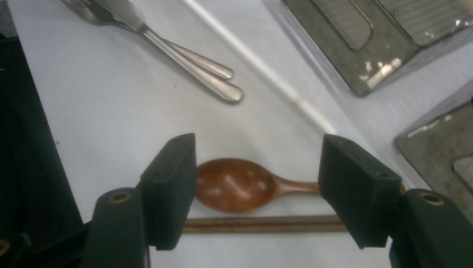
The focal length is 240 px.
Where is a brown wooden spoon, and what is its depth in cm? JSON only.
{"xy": [234, 185], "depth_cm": 17.7}
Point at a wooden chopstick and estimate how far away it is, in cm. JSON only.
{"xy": [262, 223], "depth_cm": 18.4}
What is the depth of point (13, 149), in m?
0.202
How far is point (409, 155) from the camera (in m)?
0.219
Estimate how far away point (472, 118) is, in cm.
16.6
